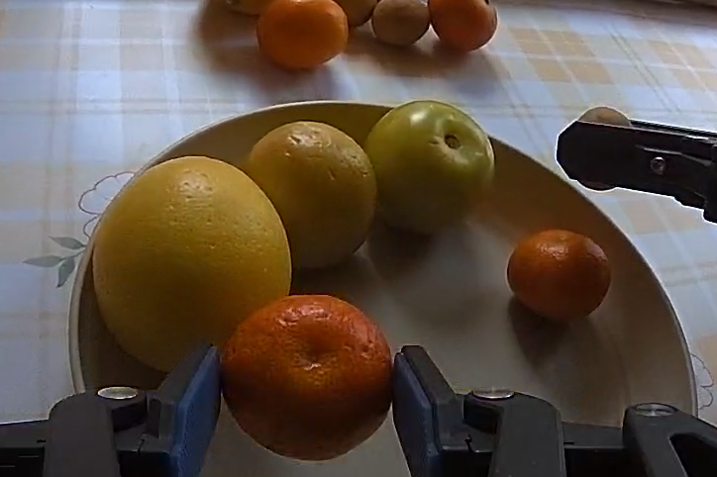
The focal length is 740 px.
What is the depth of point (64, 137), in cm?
27.8
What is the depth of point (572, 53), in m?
0.395
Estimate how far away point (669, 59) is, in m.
0.417
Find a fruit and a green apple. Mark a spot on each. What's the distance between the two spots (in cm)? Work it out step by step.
Fruit: pixel (186, 246), depth ≈ 18.3 cm
Green apple: pixel (428, 152), depth ≈ 24.4 cm
Difference in the image plane ≈ 7.5 cm
Depth difference = 24.4 − 18.3 = 6.1 cm
Straight-line distance = √(difference in the image plane² + depth difference²) = √(7.5² + 6.1²) = 9.7 cm
